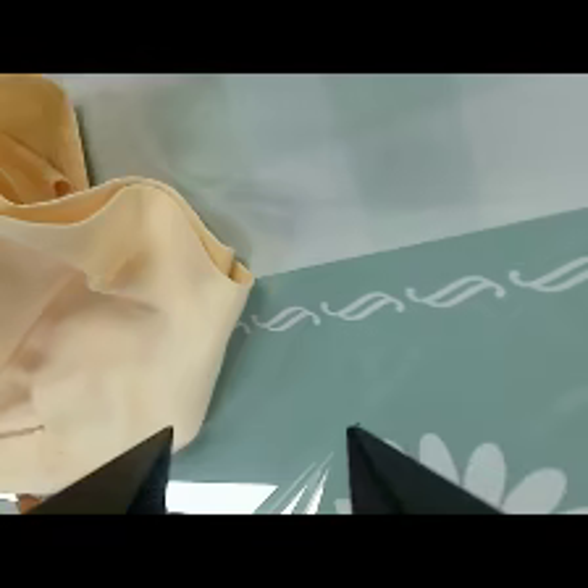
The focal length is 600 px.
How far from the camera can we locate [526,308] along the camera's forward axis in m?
0.201

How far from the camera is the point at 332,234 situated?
0.227 m

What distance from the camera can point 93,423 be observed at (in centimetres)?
34.2

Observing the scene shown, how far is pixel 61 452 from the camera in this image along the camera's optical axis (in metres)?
0.366

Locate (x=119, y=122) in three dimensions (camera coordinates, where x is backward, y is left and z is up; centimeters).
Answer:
(-25.5, 5.8, 8.7)

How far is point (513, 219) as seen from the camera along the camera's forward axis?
192 mm

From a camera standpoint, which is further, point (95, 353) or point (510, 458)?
point (95, 353)

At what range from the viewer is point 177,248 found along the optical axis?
0.871ft

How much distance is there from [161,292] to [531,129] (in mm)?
167

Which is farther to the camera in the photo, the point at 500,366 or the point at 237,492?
the point at 237,492

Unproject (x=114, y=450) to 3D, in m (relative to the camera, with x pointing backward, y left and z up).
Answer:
(-0.343, 0.080, -0.070)

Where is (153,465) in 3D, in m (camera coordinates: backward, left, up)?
(-0.165, 0.028, -0.038)

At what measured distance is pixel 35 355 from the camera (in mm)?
340

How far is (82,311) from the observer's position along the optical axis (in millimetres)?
311

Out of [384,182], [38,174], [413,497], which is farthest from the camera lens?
[38,174]

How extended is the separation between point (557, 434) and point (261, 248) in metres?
0.130

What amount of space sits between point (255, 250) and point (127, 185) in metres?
0.063

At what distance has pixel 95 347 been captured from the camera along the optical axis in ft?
1.042

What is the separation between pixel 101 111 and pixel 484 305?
0.175 meters

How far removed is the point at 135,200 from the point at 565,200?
0.166 meters

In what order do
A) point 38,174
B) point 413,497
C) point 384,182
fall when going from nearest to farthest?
point 413,497, point 384,182, point 38,174

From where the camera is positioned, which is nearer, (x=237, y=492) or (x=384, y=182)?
(x=384, y=182)

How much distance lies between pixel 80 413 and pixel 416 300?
0.209 metres
